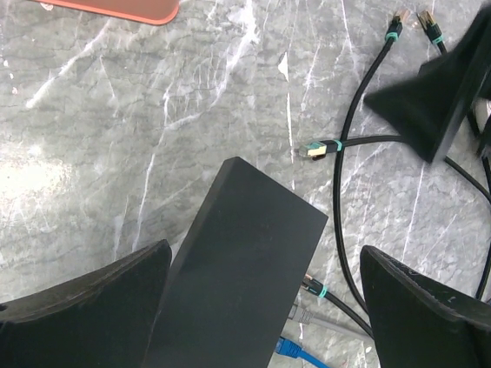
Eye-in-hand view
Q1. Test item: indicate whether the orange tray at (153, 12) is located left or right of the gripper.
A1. Left

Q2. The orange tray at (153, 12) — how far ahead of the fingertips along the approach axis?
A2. 18.1 cm

